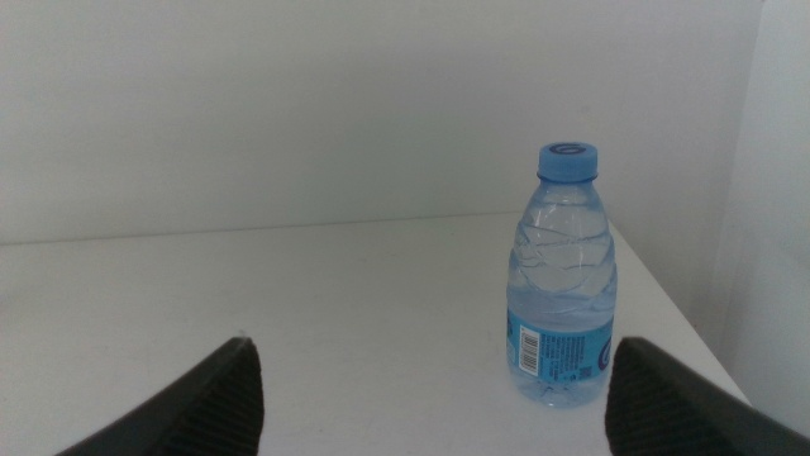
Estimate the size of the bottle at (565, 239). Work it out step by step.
Actual size: about 16.4 cm
Opposite edges: (553, 405), (572, 144)
Apparent size = sqrt((572 - 553)^2 + (405 - 144)^2) = 262 px
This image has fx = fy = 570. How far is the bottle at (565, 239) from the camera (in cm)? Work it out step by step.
Distance from the camera = focal length * actual size / apparent size = 570 * 16.4 / 262 = 35.7 cm
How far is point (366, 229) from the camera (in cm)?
62.8
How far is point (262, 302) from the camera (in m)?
0.495
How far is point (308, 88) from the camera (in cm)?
59.2
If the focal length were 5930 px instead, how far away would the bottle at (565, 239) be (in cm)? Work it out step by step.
Distance from the camera = focal length * actual size / apparent size = 5930 * 16.4 / 262 = 371.2 cm
